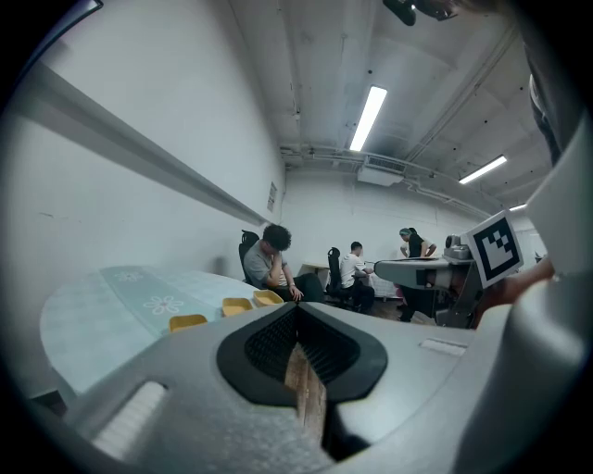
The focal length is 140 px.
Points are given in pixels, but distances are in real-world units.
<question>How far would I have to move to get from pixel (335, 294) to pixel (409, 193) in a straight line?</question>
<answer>3534 mm</answer>
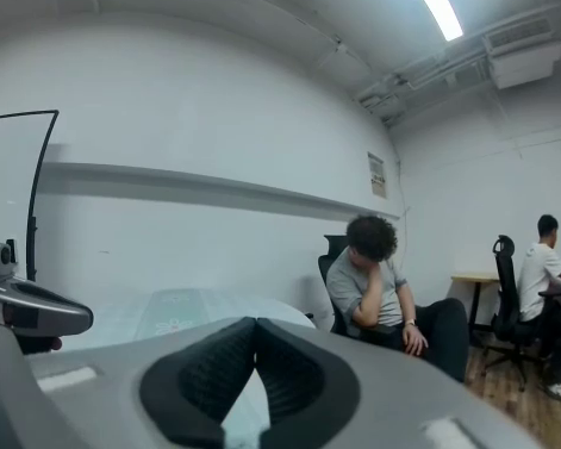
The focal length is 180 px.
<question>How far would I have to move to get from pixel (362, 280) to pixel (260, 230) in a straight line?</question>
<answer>817 mm</answer>
